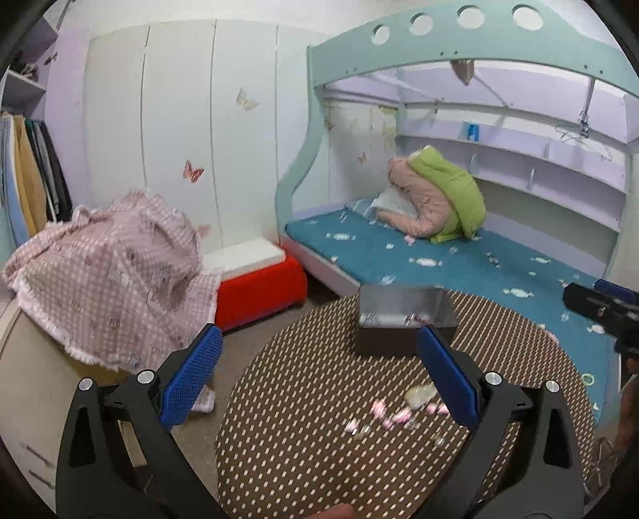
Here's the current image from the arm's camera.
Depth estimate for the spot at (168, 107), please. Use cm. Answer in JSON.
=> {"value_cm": 93}
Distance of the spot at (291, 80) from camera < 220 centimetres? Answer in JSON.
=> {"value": true}
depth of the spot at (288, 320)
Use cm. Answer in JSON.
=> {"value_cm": 141}
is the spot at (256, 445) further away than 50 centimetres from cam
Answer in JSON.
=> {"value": false}
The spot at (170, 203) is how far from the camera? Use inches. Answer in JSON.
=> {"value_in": 45}
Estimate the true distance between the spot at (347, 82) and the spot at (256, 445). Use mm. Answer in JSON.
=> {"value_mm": 1870}
